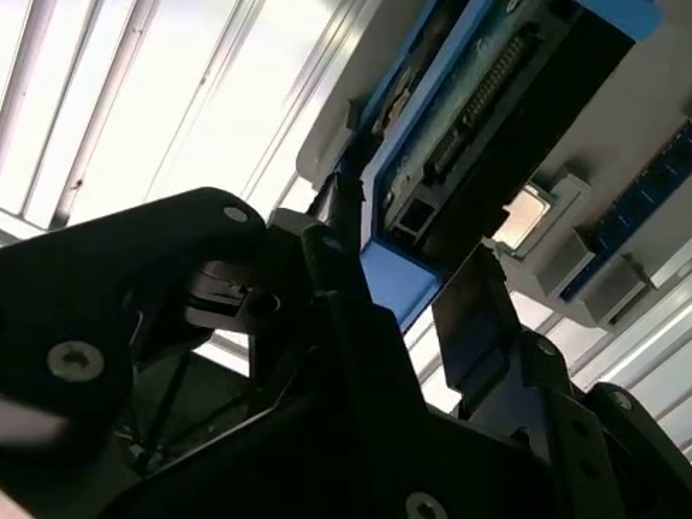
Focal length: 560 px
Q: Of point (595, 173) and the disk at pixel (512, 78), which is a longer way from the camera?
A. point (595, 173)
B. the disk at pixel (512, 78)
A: A.
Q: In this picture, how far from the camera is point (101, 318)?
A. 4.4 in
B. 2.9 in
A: B.
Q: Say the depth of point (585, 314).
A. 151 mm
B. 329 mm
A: B.
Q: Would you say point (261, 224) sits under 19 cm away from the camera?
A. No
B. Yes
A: B.
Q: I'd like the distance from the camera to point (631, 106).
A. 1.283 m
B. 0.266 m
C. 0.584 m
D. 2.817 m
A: B.
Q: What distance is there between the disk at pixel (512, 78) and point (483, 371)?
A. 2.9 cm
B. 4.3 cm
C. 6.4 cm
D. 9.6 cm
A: C.
